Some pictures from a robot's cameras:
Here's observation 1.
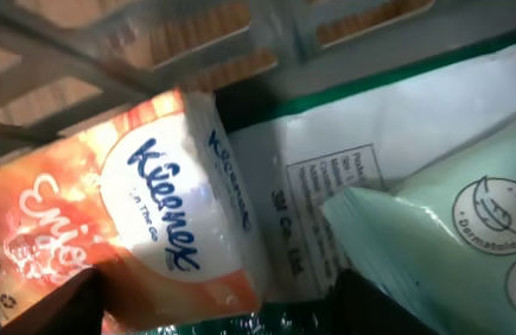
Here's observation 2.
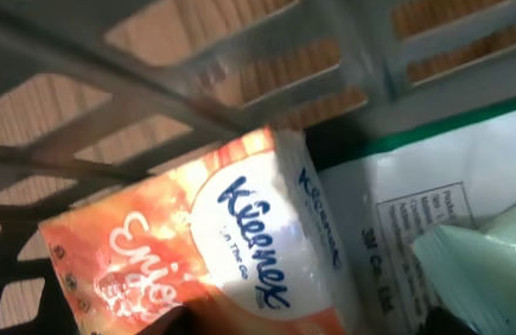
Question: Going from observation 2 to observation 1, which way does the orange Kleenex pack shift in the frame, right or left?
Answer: Left.

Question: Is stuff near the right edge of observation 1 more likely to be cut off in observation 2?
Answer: Yes.

